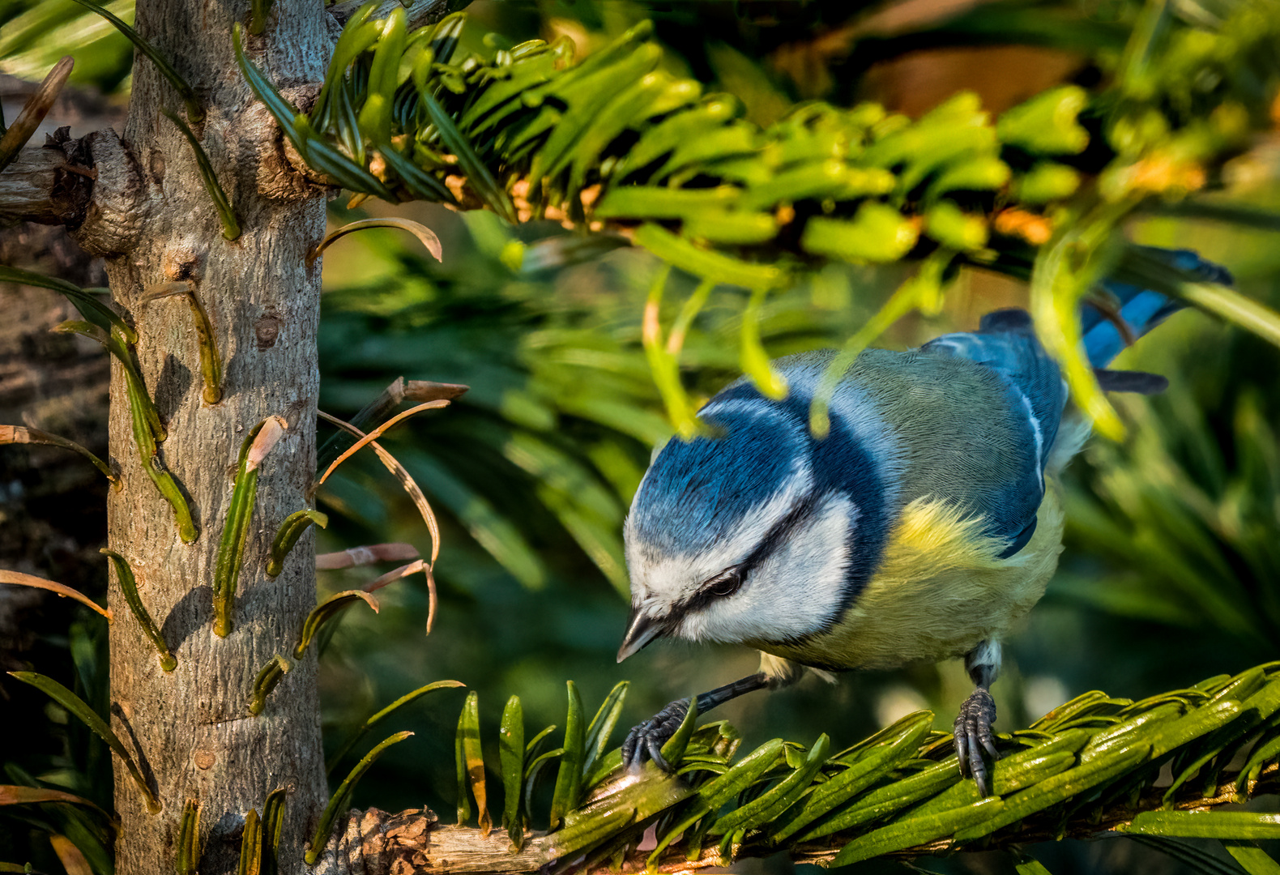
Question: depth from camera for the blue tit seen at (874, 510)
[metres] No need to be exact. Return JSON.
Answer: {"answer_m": 0.16}

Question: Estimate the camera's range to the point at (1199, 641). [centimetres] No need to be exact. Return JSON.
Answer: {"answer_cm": 16}

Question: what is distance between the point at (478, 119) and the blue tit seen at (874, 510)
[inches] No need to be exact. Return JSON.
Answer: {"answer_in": 4}

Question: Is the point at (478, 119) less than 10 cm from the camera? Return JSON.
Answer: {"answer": true}

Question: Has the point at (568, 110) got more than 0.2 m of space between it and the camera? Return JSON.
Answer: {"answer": false}

